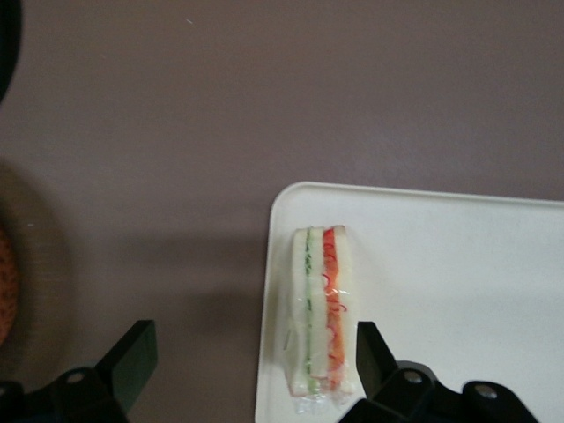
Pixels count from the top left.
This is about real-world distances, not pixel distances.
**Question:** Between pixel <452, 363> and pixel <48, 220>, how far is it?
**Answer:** My estimate is 42.8 cm.

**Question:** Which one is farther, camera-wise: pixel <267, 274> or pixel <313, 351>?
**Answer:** My answer is pixel <267, 274>.

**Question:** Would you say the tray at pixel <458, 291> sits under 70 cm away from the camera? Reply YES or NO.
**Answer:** YES

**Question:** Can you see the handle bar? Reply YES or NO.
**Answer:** NO

